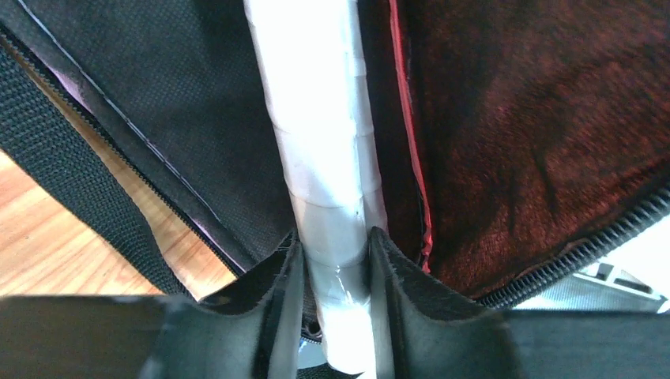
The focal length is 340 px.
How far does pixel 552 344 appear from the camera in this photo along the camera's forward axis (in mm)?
31

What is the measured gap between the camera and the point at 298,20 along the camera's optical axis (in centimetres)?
9.4

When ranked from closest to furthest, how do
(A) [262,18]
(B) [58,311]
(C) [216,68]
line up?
1. (B) [58,311]
2. (A) [262,18]
3. (C) [216,68]

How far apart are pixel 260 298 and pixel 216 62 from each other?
4.22 inches

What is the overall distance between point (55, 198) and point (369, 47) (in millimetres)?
127

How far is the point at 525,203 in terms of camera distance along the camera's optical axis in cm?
13.5

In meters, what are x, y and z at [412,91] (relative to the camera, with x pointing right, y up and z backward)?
(0.033, 0.046, -0.155)

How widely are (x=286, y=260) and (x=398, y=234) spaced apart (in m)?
0.09

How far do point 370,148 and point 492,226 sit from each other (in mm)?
66

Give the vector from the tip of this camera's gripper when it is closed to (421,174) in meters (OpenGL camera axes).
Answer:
(0.040, 0.026, -0.016)

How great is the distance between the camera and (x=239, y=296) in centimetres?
7.4

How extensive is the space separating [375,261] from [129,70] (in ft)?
0.36

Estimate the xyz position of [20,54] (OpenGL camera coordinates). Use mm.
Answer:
(-92, 40, -97)

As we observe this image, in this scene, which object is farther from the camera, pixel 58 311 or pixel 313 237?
pixel 313 237

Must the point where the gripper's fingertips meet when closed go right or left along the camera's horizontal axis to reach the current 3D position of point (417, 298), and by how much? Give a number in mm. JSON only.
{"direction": "right", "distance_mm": 18}

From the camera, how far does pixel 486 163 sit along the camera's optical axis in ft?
0.47

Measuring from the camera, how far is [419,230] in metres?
0.18

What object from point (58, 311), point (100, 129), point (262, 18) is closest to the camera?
point (58, 311)

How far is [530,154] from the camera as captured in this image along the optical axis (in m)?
0.13

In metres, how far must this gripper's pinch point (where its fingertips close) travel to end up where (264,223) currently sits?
0.05

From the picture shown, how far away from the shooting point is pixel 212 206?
16.2cm

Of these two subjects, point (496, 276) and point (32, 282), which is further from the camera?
point (496, 276)

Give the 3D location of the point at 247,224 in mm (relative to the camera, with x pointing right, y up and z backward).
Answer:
(-49, -17, -178)

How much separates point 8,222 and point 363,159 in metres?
0.11

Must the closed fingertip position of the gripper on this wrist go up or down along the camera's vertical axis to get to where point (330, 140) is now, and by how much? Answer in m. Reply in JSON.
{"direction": "up", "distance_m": 0.034}

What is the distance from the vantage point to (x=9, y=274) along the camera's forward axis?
106 millimetres
